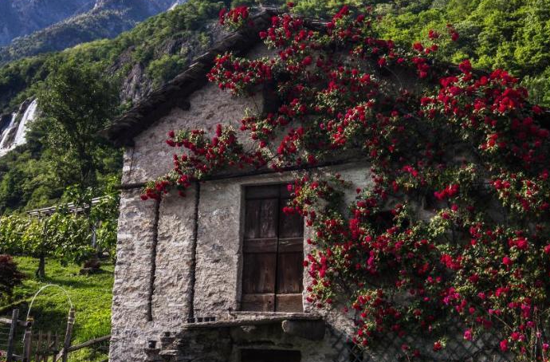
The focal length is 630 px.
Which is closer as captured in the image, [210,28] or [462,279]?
[462,279]

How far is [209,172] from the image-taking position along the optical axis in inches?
471

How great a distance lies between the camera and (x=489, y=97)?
8.92m

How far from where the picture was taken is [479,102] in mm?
8749

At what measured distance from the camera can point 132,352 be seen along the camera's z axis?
477 inches

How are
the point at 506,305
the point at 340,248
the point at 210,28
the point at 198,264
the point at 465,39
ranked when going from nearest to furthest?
the point at 506,305
the point at 340,248
the point at 198,264
the point at 465,39
the point at 210,28

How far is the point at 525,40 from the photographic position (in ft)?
137

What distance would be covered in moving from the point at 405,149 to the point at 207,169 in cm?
388

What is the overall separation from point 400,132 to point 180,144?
4.39 m

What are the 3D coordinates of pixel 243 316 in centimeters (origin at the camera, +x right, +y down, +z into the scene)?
(-52, 234, 1114)

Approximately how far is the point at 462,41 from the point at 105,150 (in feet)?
92.4

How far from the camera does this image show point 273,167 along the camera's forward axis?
11.3m

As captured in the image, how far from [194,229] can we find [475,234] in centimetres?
542

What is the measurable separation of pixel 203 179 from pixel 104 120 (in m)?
33.2

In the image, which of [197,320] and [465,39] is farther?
[465,39]

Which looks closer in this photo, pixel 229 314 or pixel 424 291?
pixel 424 291

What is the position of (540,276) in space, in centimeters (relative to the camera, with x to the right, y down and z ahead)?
(352, 127, 808)

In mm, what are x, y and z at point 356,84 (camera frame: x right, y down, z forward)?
(1382, -1632, 10547)

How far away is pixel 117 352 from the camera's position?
40.3 feet

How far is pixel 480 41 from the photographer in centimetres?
4731

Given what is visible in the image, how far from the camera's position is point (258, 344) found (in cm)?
1103

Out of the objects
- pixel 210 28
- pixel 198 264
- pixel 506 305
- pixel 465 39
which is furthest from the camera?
pixel 210 28

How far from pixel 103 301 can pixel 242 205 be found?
11.4 m
